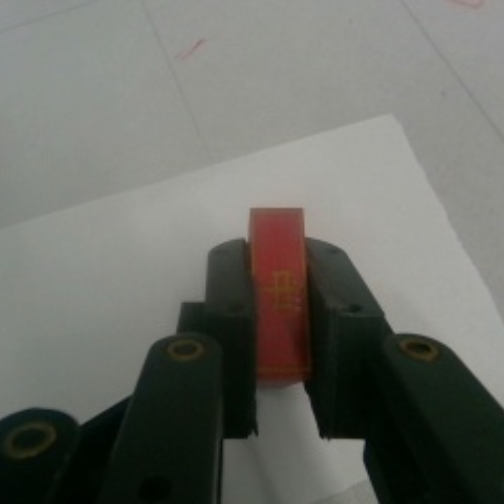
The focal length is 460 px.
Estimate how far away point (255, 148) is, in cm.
15.2
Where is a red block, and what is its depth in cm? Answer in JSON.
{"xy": [278, 223], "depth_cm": 9.7}
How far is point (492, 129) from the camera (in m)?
0.150
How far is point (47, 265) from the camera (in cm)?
14.1
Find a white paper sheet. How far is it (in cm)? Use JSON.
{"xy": [82, 276], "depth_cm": 13.9}
